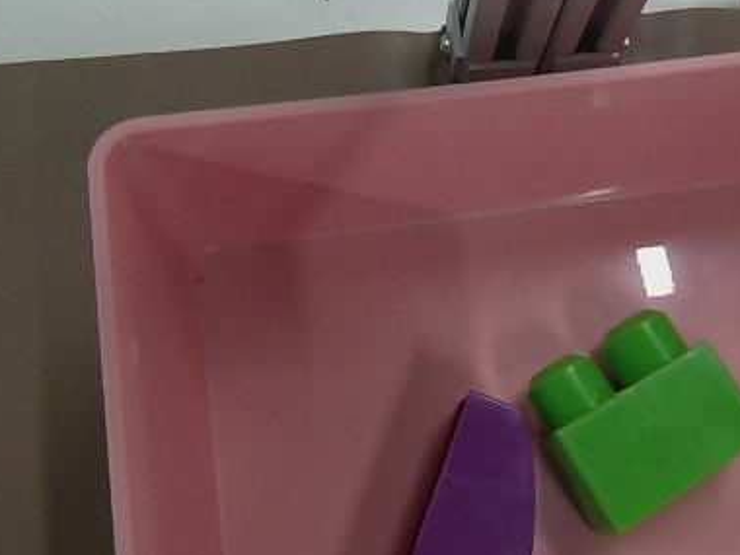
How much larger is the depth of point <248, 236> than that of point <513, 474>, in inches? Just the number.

1.7

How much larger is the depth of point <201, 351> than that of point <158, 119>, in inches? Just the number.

3.3

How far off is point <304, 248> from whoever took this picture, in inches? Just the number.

13.7

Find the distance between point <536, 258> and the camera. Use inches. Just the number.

13.7

